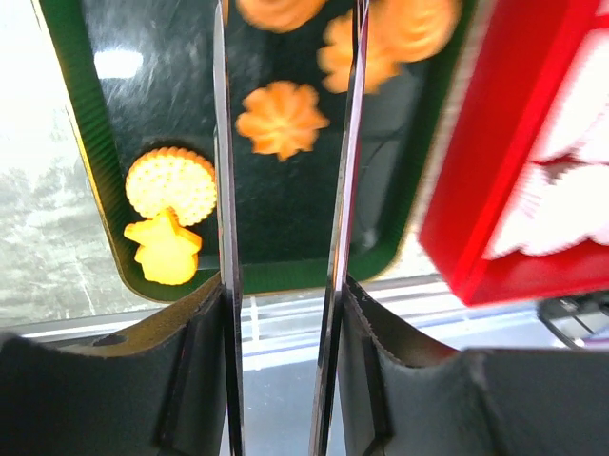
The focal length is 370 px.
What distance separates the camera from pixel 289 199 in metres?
0.234

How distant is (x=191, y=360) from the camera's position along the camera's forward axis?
2.97 inches

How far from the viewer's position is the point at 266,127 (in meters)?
0.189

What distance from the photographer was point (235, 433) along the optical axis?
0.120m

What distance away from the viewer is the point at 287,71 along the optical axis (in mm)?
185

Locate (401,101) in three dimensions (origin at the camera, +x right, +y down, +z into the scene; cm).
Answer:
(5.5, -7.2, 20.8)

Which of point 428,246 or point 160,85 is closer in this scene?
point 160,85

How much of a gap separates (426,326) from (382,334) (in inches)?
12.47

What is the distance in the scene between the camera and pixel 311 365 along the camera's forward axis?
369 millimetres

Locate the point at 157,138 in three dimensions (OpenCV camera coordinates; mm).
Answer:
(-75, -48, 192)

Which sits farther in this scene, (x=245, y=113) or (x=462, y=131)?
(x=462, y=131)

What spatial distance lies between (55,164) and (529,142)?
0.781 ft

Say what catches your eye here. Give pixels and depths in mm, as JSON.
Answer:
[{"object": "flower cookie", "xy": [283, 118], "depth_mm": 187}]

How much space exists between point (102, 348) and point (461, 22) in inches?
7.76

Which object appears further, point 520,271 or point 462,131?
point 520,271

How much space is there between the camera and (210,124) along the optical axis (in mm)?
194

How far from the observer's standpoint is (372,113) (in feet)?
0.685

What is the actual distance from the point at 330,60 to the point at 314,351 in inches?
10.37
